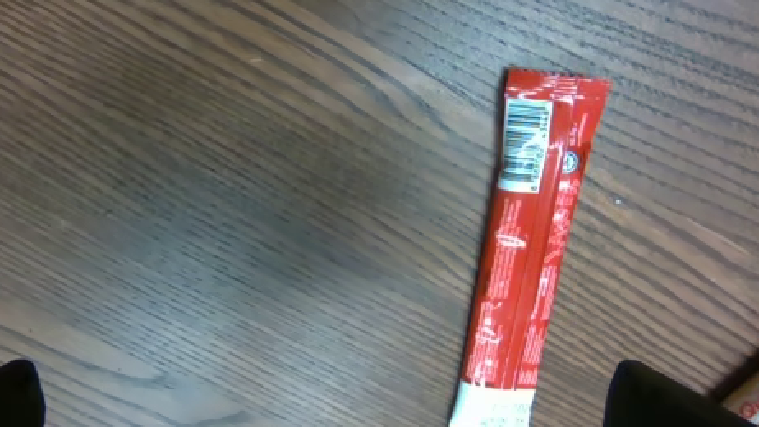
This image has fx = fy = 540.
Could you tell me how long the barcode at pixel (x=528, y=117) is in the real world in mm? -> about 32 mm
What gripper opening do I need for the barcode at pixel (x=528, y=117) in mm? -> about 15 mm
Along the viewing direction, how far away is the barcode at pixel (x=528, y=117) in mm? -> about 188 mm
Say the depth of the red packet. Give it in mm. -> about 186 mm
